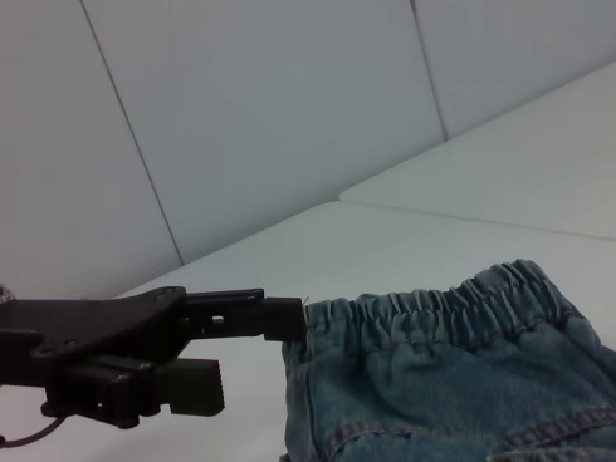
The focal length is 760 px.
estimated depth of the surface at (439, 57)	974 millimeters
foreground pick, the surface at (595, 350) vs the surface at (18, 153)	The surface at (595, 350)
viewer distance to the surface at (192, 176)	850 millimeters
depth reading for the surface at (8, 271)	774 millimeters
larger camera distance the surface at (19, 205) or the surface at (553, 45)	The surface at (553, 45)
measured distance the surface at (192, 176) to the surface at (439, 57)	362 millimeters
